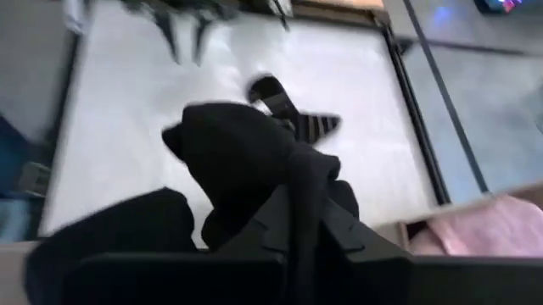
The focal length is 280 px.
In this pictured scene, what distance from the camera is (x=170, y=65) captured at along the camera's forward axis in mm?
557

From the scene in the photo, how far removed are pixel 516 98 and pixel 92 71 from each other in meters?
2.704

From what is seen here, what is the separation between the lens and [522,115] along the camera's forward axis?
200.0 cm

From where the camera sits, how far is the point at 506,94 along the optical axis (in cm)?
205.6

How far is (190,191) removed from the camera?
0.469 m

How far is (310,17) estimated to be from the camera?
704mm

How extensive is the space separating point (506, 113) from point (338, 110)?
82.38 inches

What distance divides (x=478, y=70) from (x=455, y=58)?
21.0 cm

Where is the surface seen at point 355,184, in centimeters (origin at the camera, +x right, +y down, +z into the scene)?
(17.0, 6.2, 54.9)

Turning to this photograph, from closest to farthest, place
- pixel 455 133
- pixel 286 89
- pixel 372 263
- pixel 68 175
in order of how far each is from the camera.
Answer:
1. pixel 372 263
2. pixel 68 175
3. pixel 286 89
4. pixel 455 133

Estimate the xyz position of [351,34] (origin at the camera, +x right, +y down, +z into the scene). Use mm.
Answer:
(216, -313, 722)

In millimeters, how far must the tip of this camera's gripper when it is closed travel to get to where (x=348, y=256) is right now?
51

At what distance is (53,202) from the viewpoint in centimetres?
41.1

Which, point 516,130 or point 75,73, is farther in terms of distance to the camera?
point 516,130

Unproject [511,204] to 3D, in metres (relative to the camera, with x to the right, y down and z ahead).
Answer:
(0.293, 0.063, 0.330)

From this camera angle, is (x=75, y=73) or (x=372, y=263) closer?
(x=372, y=263)

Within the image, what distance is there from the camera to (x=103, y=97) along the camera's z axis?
0.498 meters

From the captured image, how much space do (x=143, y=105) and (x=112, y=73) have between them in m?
0.093

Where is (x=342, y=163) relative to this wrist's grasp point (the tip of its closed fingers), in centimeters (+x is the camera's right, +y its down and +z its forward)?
(13.7, 0.3, 45.0)

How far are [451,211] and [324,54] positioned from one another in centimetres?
46.2

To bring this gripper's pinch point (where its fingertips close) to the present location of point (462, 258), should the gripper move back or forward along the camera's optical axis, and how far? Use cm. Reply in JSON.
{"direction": "back", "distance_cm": 7.3}

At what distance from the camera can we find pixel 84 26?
1.804ft

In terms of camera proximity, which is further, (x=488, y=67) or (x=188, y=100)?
(x=488, y=67)

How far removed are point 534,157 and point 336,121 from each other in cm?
209.5

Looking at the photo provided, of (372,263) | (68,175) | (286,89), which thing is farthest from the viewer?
(286,89)

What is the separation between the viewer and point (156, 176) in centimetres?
46.4

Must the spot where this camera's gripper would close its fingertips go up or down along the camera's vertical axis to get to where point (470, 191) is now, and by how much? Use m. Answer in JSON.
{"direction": "down", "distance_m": 0.216}
